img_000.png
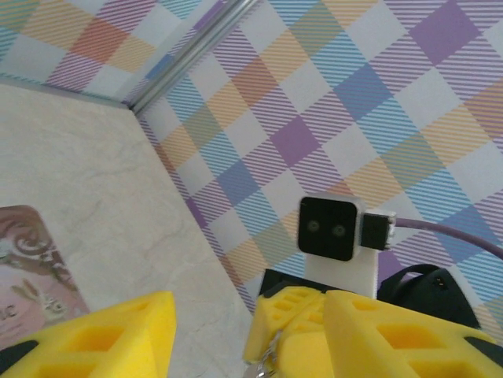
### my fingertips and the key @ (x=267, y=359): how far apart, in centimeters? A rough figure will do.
6 centimeters

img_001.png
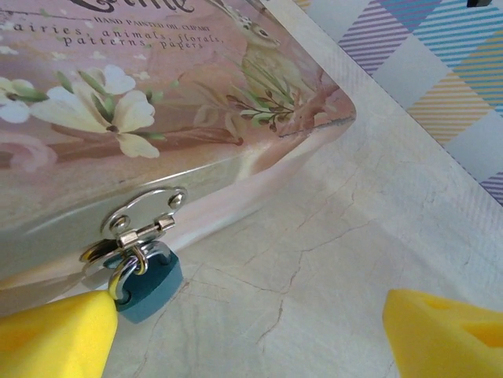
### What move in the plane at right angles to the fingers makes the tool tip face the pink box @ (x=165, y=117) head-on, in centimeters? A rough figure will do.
2 centimeters to the left / 5 centimeters up

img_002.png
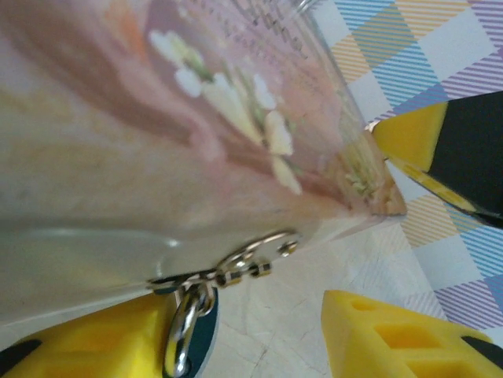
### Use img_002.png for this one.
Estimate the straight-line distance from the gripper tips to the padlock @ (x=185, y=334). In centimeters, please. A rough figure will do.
2 centimeters

